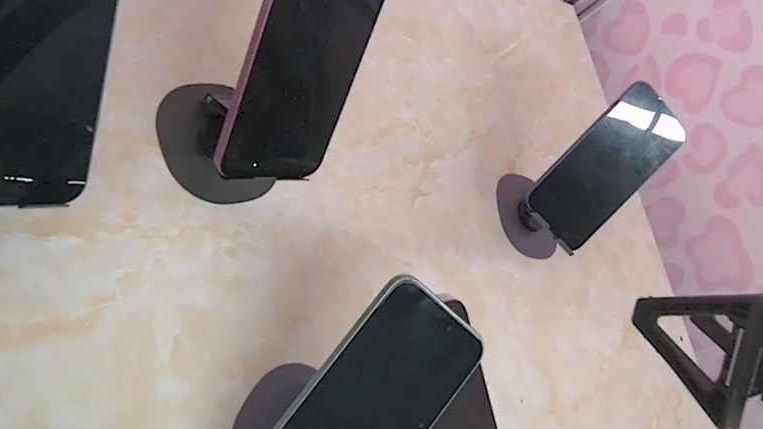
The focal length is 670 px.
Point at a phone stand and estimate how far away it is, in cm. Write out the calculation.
Pixel: (189, 120)
Endpoints: (180, 87), (235, 203)
Size in the image = √((235 - 180)² + (203 - 87)²) = 128 px
True size ≈ 8.2 cm
Distance = focal length · true size / size in the image = 670 · 8.2 / 128 = 42.9 cm
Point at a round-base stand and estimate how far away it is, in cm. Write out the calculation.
Pixel: (535, 245)
Endpoints: (506, 175), (538, 259)
Size in the image = √((538 - 506)² + (259 - 175)²) = 90 px
True size ≈ 8.2 cm
Distance = focal length · true size / size in the image = 670 · 8.2 / 90 = 61.0 cm
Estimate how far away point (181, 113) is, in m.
0.440
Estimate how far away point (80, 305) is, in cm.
35.5
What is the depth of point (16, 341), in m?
0.330
